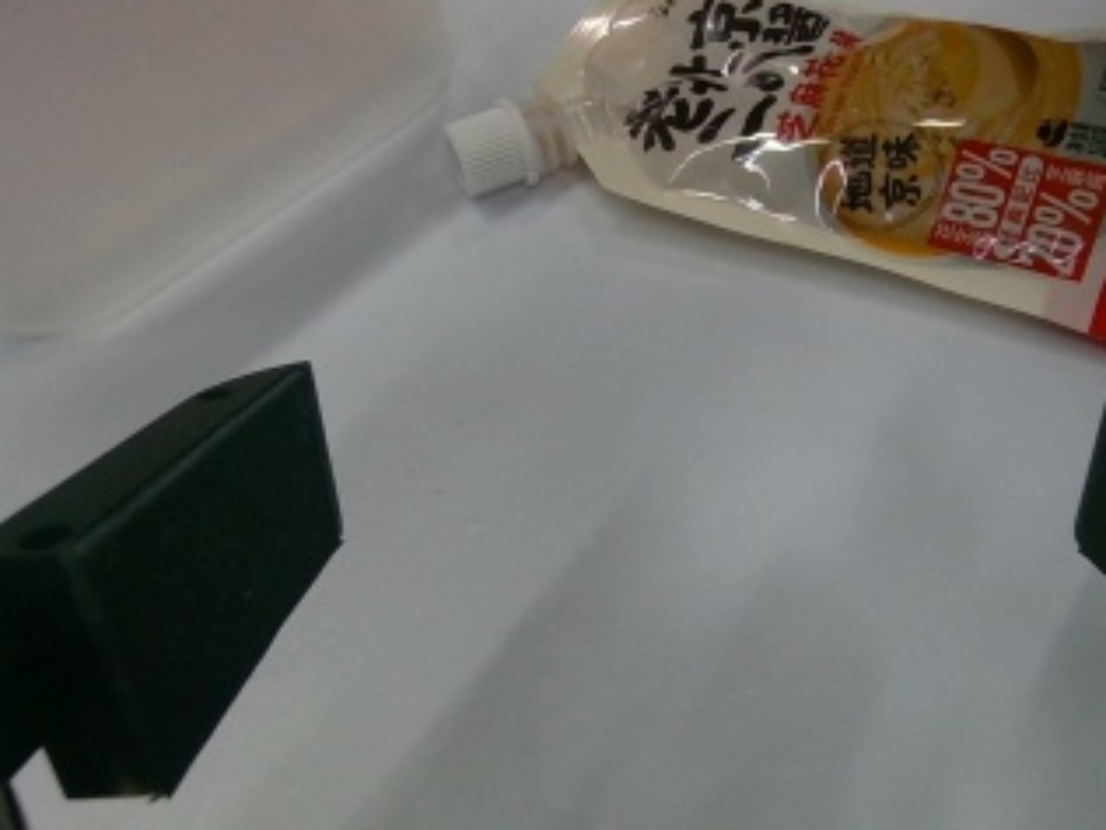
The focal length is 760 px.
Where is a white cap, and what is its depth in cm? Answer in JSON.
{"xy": [491, 138], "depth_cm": 17.3}
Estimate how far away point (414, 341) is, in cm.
16.7
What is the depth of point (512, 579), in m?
0.137
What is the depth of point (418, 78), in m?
0.204
